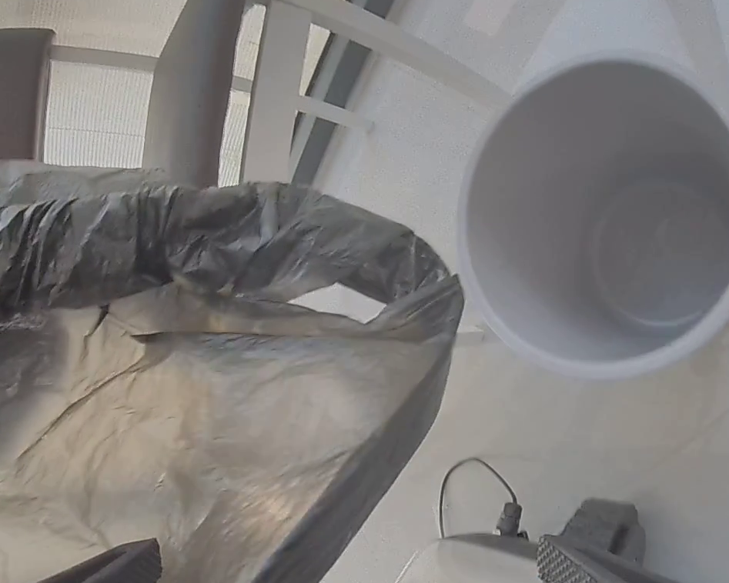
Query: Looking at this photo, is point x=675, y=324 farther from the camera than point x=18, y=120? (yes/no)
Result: No.
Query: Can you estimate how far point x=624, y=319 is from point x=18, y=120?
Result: 84.3 cm.
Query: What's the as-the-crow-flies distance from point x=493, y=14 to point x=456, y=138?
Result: 21.8 cm.
